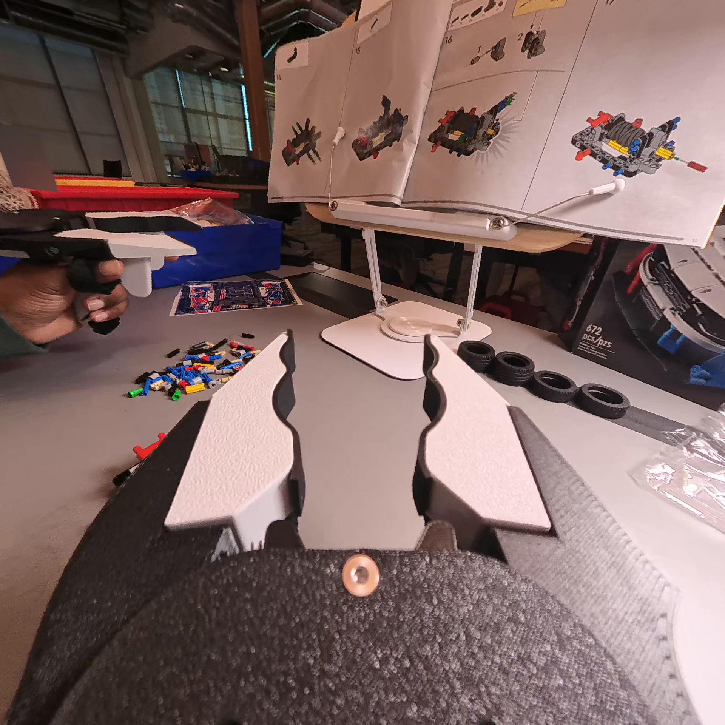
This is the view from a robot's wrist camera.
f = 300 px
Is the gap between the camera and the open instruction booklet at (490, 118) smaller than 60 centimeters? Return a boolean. True
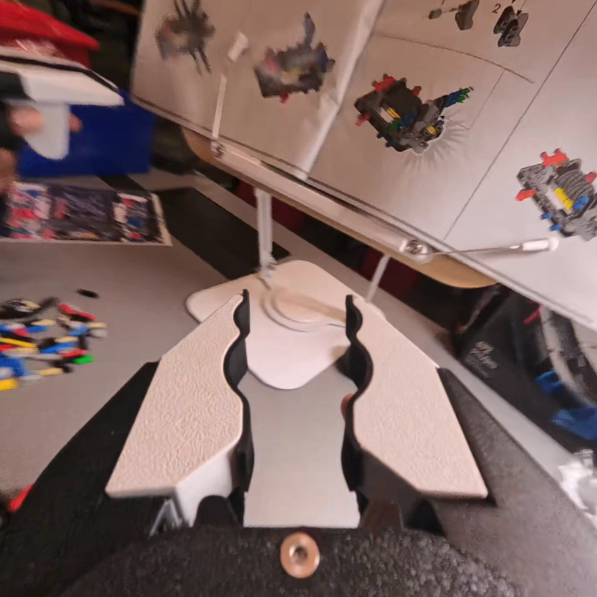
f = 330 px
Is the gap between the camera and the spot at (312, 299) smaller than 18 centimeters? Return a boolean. False
